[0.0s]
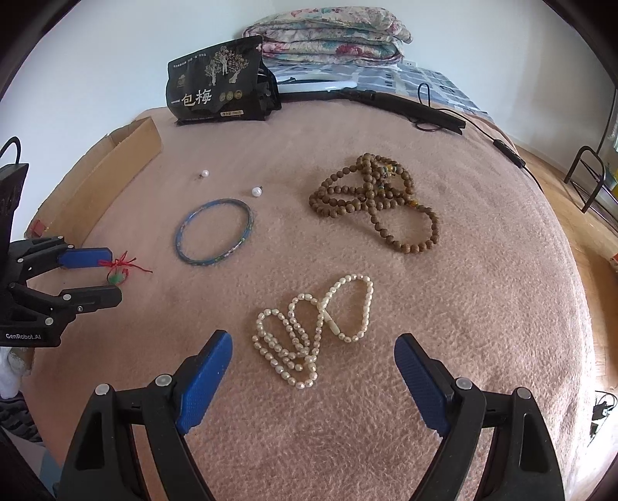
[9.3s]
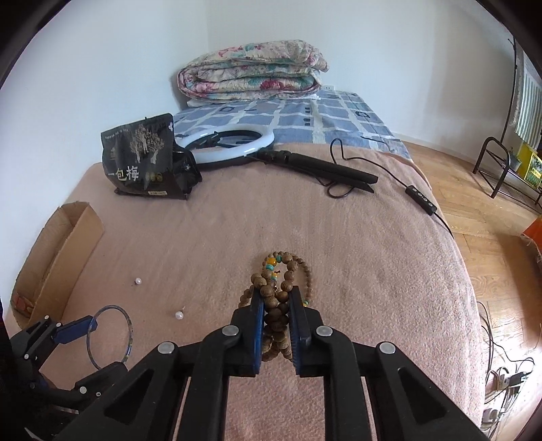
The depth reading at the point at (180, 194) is 33.3 cm.
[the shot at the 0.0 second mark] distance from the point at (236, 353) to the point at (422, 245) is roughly 14.5 cm
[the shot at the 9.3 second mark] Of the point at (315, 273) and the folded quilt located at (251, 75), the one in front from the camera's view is the point at (315, 273).
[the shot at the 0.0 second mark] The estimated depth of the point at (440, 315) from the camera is 13.4 cm.
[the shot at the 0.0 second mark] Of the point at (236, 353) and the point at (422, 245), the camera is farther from the point at (422, 245).
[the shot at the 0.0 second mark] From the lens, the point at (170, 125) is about 38.7 cm away.
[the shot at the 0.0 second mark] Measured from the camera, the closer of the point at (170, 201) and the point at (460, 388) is the point at (460, 388).
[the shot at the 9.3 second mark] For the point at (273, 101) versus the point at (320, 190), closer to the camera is the point at (320, 190).
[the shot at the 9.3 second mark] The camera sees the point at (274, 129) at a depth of 56.7 cm.
